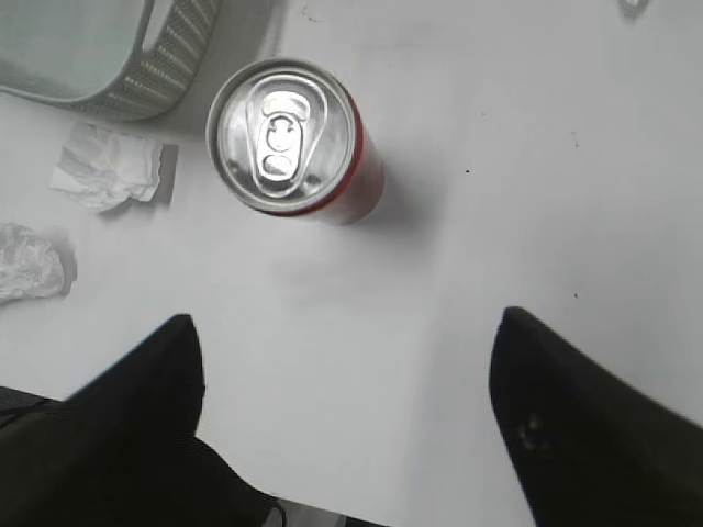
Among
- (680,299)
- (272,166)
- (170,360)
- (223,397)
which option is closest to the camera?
(170,360)

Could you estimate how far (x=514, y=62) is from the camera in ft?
1.020

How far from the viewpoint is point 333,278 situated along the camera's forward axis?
0.326 meters

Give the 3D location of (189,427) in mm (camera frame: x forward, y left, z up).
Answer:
(112, 34, -38)

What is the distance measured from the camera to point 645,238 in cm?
30.1

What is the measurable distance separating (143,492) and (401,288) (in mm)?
238

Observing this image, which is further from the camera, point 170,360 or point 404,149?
point 404,149

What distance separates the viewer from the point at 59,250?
0.352 m

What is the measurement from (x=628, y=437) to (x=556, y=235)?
25.0cm

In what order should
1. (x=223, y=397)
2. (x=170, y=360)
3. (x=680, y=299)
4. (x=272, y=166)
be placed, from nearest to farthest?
(x=170, y=360) → (x=272, y=166) → (x=680, y=299) → (x=223, y=397)

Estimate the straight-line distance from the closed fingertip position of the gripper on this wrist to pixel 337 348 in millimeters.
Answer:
208

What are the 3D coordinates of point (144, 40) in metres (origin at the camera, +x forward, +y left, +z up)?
(0.262, 0.101, 0.098)

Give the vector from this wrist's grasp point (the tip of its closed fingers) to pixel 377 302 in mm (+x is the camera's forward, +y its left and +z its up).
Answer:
(201, -15, -10)

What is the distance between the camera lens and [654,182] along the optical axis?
300mm

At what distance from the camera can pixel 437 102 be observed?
31.7cm

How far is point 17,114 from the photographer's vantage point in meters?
0.356

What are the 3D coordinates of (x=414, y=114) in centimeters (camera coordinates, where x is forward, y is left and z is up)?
(31.9, -3.6, 7.6)

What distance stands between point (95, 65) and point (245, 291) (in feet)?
0.572

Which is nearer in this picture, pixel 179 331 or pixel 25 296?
pixel 179 331

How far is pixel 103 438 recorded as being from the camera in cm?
7.6

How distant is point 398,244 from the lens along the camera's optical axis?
0.320m

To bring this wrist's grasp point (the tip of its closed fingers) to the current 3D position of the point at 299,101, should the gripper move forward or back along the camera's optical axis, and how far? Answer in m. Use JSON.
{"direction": "forward", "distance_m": 0.066}

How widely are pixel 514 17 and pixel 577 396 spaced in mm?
281

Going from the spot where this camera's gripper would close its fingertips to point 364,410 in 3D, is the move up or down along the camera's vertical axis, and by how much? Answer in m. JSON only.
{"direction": "down", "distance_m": 0.074}

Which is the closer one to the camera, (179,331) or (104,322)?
(179,331)

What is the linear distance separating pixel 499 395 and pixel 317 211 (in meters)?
0.101

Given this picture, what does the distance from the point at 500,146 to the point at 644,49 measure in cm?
9.2
